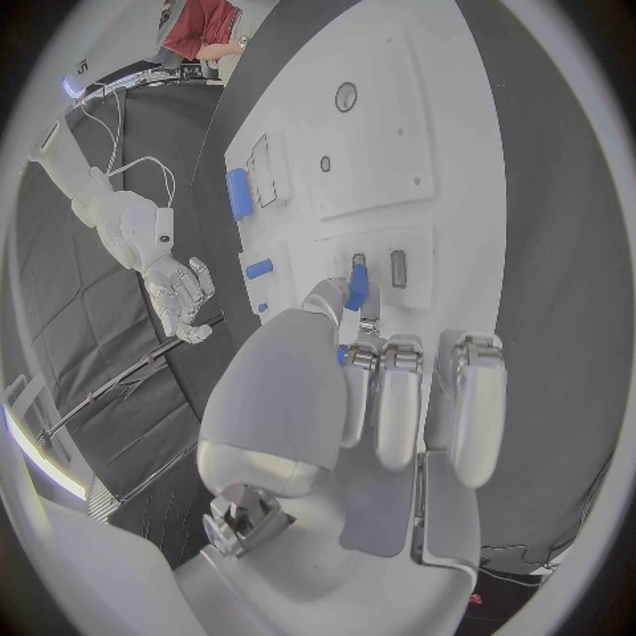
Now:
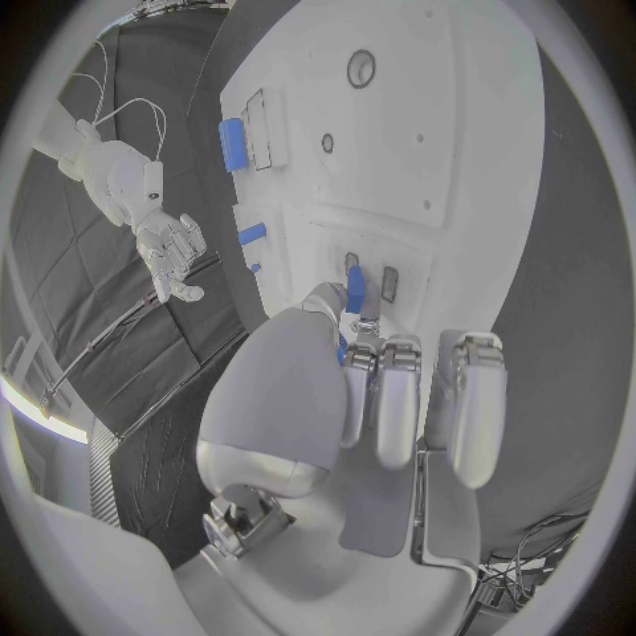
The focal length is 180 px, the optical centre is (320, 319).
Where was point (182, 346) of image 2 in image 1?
[186, 411]
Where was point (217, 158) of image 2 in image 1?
[222, 214]
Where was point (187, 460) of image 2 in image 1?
[191, 529]
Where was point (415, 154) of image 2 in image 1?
[398, 145]
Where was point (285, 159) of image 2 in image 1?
[288, 193]
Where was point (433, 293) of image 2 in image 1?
[441, 263]
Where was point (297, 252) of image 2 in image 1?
[304, 279]
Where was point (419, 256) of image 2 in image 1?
[420, 230]
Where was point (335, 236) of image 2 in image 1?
[341, 244]
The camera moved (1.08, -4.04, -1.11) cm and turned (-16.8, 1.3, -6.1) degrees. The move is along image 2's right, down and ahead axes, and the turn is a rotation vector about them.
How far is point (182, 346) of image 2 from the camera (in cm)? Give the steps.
Same point in image 1: (186, 411)
Lens distortion: too large to triangulate
Depth ≈ 96.0 cm
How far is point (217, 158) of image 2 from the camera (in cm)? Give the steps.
Same point in image 1: (222, 214)
Lens distortion: too large to triangulate
Depth ≈ 30.4 cm
